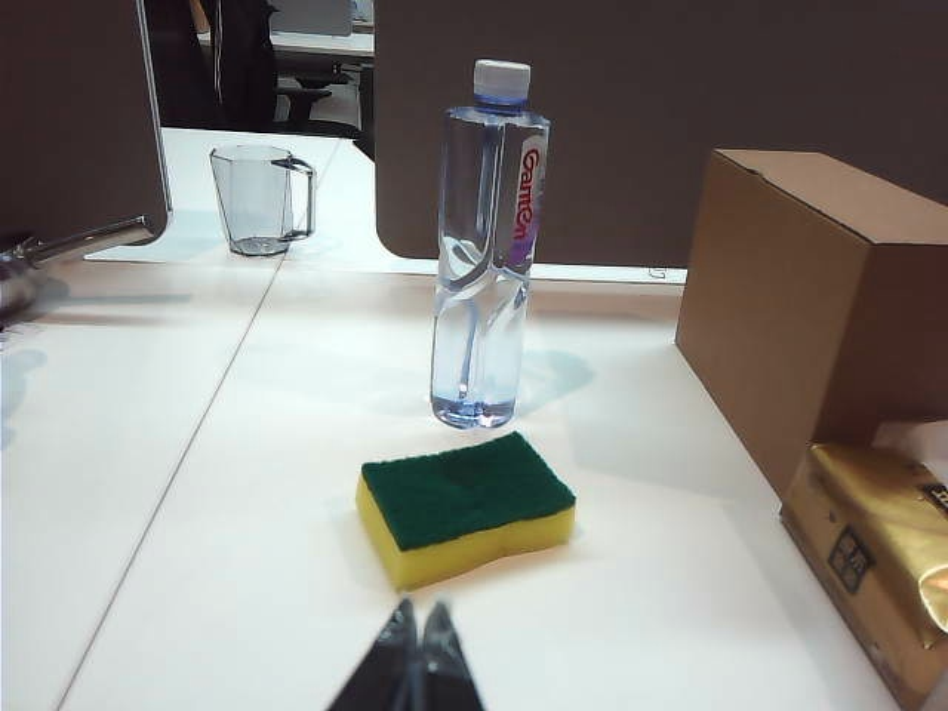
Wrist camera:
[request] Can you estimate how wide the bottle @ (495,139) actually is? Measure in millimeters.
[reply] roughly 60 millimeters
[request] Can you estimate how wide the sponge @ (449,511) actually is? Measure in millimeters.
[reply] roughly 69 millimeters
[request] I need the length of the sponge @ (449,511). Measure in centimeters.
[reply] It measures roughly 10.8 centimeters.
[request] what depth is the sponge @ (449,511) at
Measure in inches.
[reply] I'd say 13.9 inches.
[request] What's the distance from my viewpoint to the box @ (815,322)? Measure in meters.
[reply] I'd estimate 0.385 meters.
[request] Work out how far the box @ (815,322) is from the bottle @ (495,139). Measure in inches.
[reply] My estimate is 8.2 inches.
